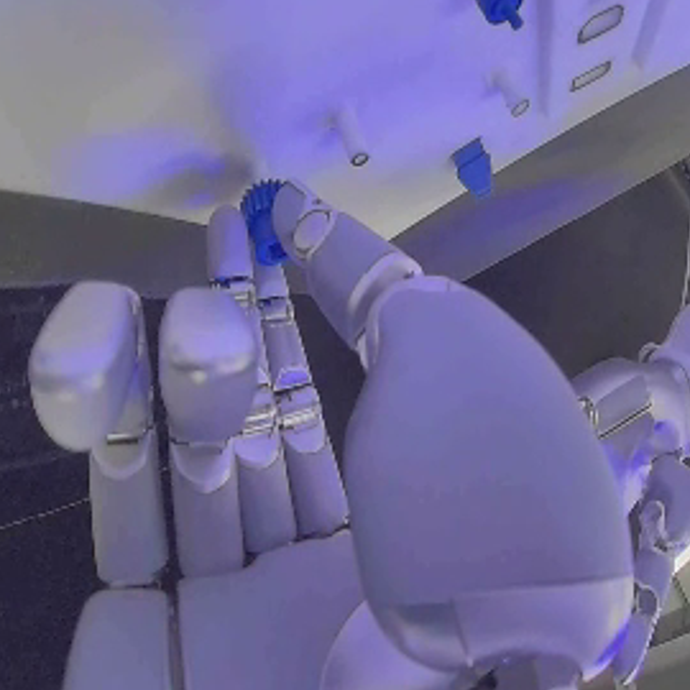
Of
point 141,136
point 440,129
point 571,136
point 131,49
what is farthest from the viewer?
point 571,136

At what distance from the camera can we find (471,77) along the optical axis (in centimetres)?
12.6

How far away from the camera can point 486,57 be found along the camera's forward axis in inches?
4.57

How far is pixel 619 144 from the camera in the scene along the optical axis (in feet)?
0.82

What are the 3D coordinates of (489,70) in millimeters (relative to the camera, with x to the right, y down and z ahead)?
(63, -96, 124)

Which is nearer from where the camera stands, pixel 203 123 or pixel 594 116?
pixel 203 123

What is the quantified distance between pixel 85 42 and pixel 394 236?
0.805ft

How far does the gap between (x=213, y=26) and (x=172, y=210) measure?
79mm

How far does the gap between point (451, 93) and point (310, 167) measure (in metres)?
0.07

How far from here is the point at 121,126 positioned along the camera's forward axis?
0.09 m

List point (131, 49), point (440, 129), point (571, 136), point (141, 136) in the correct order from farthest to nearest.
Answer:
point (571, 136) → point (440, 129) → point (141, 136) → point (131, 49)

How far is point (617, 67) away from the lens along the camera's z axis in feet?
0.41

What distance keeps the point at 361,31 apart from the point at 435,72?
0.04 m

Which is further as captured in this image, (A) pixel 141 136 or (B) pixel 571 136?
(B) pixel 571 136

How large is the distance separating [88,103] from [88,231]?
61mm

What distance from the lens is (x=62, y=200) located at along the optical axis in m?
0.10

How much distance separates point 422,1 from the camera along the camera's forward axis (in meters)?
0.09

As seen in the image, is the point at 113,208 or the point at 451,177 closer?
the point at 113,208

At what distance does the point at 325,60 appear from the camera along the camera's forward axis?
9.7 cm

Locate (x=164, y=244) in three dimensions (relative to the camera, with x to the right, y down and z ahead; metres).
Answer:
(-0.090, -0.040, 0.156)

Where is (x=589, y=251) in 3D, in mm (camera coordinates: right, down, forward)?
(478, -144, 564)

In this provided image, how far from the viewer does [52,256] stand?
0.12 m
